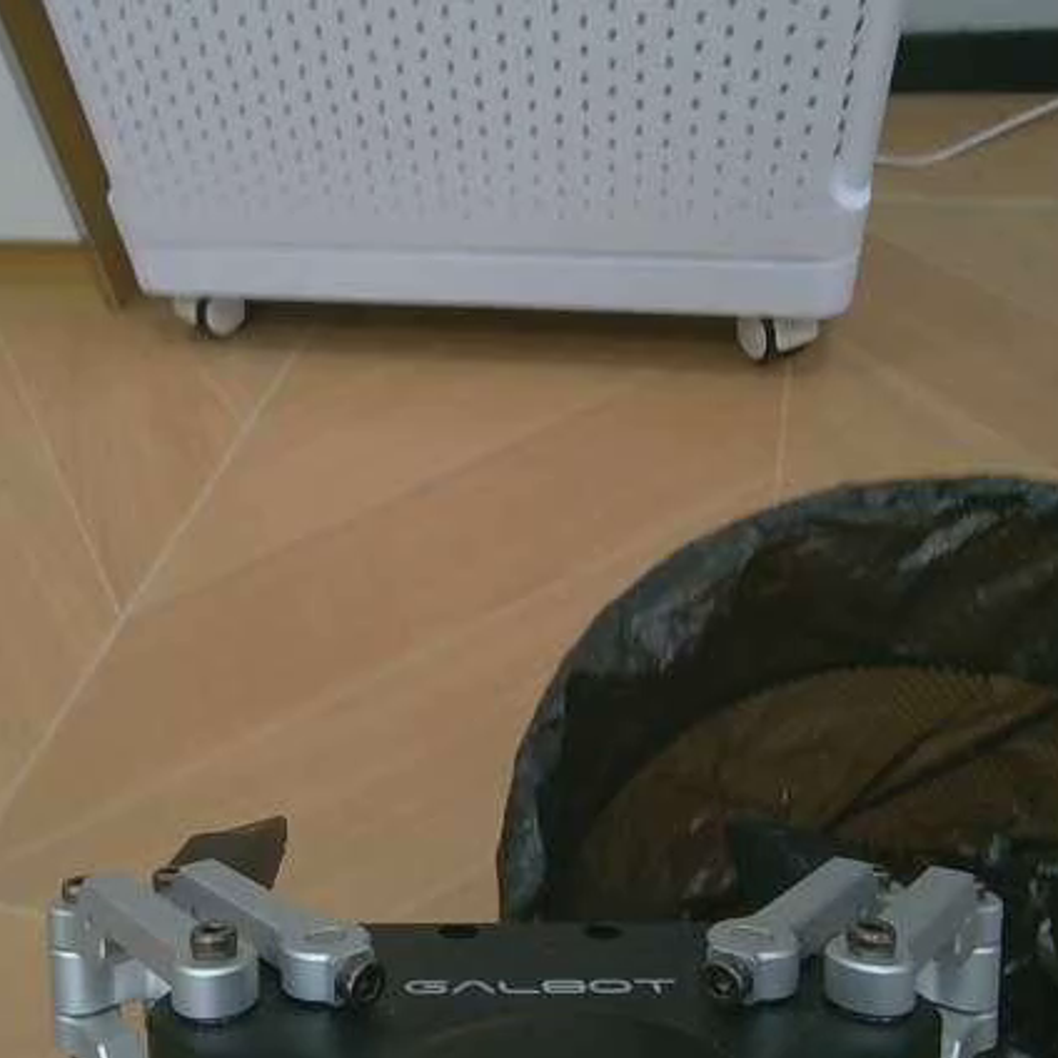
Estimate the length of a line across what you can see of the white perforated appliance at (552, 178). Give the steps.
True size ~ 53.3 cm
Edge pixels: (111, 178), (869, 178)
Apparent size = 869 - 111 = 758 px
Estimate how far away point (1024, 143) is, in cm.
91.1
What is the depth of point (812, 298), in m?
0.66
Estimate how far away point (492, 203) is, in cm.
66.6
